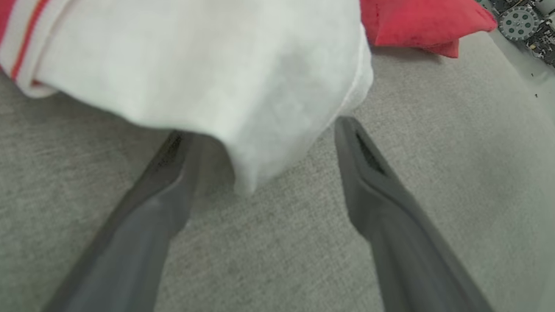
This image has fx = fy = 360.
Quick one: the spot at pixel (250, 98) or the spot at pixel (508, 149), which is farther out from the camera?
The spot at pixel (508, 149) is further.
Any idea how far the spot at pixel (250, 98) is from the spot at pixel (114, 289) (m)?
Just about 0.05 m.
Please estimate how far the spot at pixel (127, 57) lies from the spot at pixel (508, 149). Measure in m.
I get 0.31 m.
What's the depth of the spot at pixel (114, 289) in this frame (m)?
The camera is 0.06 m from the spot at pixel (114, 289).
Which has the lower depth value, the spot at pixel (282, 261) or the spot at pixel (127, 57)?
The spot at pixel (127, 57) sits closer.
distance camera the spot at pixel (363, 226)
Measure in m.
Roughly 0.09 m from the viewpoint.
